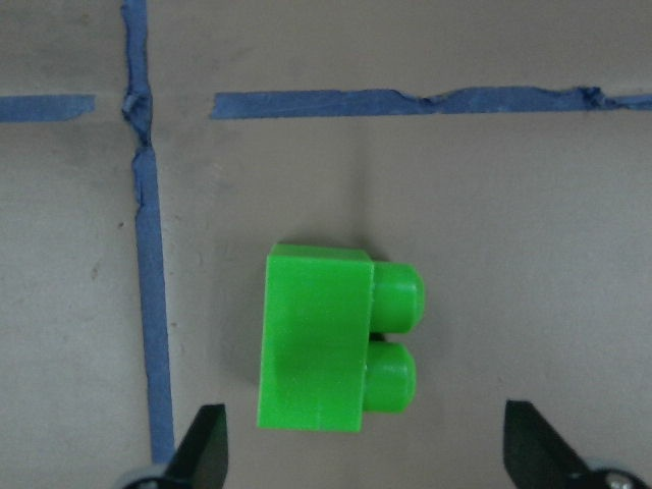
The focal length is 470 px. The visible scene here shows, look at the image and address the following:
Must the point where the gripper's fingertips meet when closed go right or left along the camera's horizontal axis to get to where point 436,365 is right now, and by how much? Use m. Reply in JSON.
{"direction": "right", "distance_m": 0.035}

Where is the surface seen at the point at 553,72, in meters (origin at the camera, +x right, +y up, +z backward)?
(0.090, 0.069, -0.189)

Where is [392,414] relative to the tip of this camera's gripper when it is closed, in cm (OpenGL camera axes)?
(1.6, -1.7, -4.7)

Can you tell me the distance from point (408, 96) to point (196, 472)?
0.15 meters

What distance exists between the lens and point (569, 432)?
21.1 centimetres

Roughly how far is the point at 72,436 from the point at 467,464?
174 millimetres

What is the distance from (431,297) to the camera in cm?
20.0

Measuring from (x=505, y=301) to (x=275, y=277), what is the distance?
10.2 cm

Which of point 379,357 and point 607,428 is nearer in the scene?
point 379,357

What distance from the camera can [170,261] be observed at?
196 millimetres

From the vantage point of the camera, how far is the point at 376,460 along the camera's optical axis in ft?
0.69

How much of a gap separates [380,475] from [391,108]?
15.9 cm

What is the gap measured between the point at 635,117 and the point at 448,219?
86 millimetres

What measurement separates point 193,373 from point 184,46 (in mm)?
134

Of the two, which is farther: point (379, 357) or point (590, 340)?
point (590, 340)

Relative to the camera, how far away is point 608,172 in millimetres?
195

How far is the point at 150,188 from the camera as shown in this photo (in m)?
0.19

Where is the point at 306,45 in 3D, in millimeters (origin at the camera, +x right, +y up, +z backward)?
(-9, 78, -185)

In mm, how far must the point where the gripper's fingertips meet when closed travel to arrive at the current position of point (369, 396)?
15

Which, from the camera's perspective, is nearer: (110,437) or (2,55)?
(2,55)

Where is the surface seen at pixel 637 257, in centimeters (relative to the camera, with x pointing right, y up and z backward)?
(13.1, -0.5, -20.1)

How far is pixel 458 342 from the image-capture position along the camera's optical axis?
0.20m

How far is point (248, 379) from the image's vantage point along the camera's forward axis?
0.667 ft

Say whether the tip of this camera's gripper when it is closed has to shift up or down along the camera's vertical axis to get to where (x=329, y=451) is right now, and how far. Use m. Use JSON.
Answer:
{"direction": "down", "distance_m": 0.034}

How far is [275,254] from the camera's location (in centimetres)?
16.7
